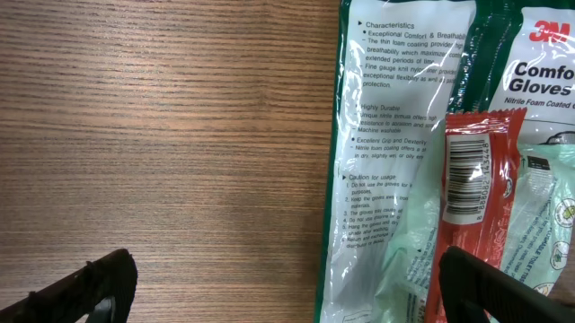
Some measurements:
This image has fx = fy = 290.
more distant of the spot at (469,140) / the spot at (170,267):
the spot at (170,267)
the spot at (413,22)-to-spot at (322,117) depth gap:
2 cm
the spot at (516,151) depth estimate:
10 cm
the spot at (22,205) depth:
15 cm
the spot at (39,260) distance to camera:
16 cm
